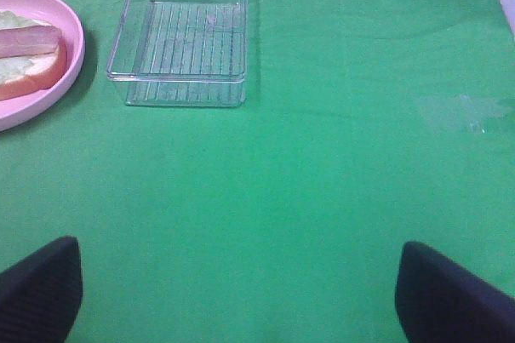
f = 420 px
Q1. How far must the arm move sideways so the gripper is aligned with the ribbed tray @ 184,54 in centimeters? Reply in plain English.
A1. The lateral move that lines the hand up with the ribbed tray @ 184,54 is 5.7 centimetres to the left.

Q2. Which way should you move, and how far in each direction, so you point directly at the plate @ 72,63 in centimeters? Reply in plain English.
A2. Along its own axes, the gripper should go toward the plate @ 72,63 by 16.2 centimetres to the left and 0.9 centimetres up.

Q3. If the hand keeps moving straight where it points, how far until the fingertips are level with the plate @ 72,63 in centimeters? Reply in plain English.
A3. To be level with the plate @ 72,63, the gripper must still advance 33.4 centimetres.

Q4. What is the projected distance from the fingertips to the ribbed tray @ 184,54 along the approach direction in centimeters? Reply in plain English.
A4. The ribbed tray @ 184,54 lies ahead of the gripper tips, along the gripper axis, by 38.4 centimetres.

Q5. The ribbed tray @ 184,54: how far above or below the gripper axis, as the wrist camera sees it in centimeters? Reply in plain English.
A5. Seen from the wrist camera, the ribbed tray @ 184,54 sits off the gripper axis vertically, at 1.2 centimetres up.

